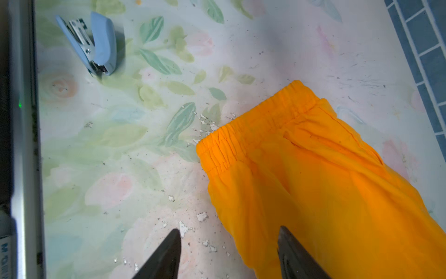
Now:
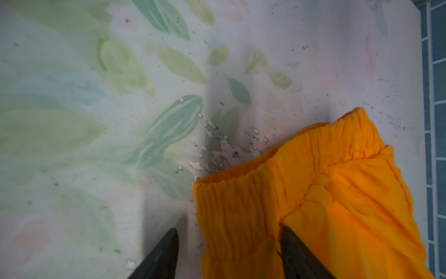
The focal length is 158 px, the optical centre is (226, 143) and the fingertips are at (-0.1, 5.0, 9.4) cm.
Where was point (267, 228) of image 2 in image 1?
[235, 156]
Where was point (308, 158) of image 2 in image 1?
[262, 118]
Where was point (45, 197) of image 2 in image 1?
[127, 165]
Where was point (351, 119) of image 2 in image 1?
[285, 89]
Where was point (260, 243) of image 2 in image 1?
[232, 164]
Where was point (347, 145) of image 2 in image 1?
[291, 106]
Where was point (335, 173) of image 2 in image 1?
[288, 126]
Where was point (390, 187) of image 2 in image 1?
[330, 125]
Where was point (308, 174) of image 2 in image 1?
[264, 128]
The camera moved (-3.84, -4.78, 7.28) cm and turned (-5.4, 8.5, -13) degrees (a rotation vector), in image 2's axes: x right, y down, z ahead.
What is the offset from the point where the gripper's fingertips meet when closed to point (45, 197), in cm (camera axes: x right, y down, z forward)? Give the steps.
In image 1: (127, 165)
Lens distortion: small
With the camera's turn undone = (127, 165) rotated by (5.4, -8.5, 13) degrees = (90, 124)
Disparity in y = 124 - 197 = -73 px
Pixels from centre = 124 - 143 = -19 px
Depth = (focal length × move down - pixels from centre × move ahead) / disparity = (158 × (-4.78) - (-19) × 7.28) / (-73) = (-755.24 - (-138.32)) / (-73) = -616.92 / (-73) = 8.5 cm
Right of the camera ≈ -9.8 cm
Down from the camera ≈ 2.7 cm
From the fingertips = (right, down, depth) - fingertips = (-9.8, 2.7, 8.5) - (-0.1, 5.0, 9.4) = (-9.7, -2.3, -0.9) cm
Is that point where the fingertips would close? no
